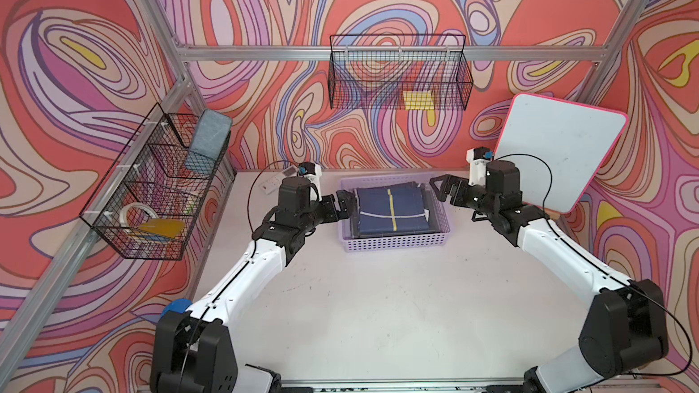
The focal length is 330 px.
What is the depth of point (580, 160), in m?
0.894
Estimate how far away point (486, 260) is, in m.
0.999
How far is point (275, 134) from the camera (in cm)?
114.3
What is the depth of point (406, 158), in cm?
123.6
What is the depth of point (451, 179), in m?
0.761
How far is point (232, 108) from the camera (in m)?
1.062
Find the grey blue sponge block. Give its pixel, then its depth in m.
(212, 130), 0.822 m
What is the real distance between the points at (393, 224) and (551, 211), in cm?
50.5
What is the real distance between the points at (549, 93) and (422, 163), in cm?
46.7
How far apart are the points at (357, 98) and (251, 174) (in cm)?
51.5
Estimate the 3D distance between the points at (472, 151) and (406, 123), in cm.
39.6
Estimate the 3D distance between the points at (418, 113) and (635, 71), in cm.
57.8
